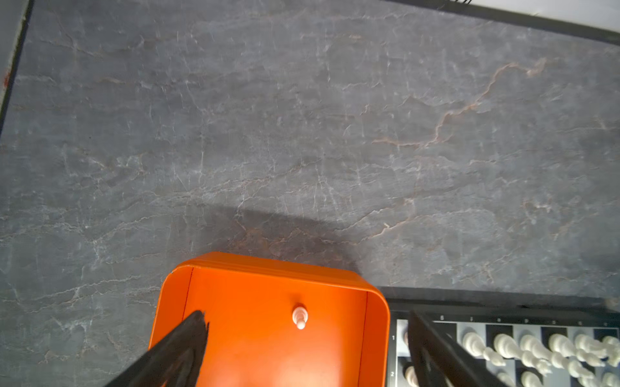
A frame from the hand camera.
Query: Suppose a camera move to centre the white pawn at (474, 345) is too small. Which side of centre will the white pawn still be on, left or right?
Result: Right.
Query: Was the camera aimed too far right to have the white pawn centred?
Result: No.
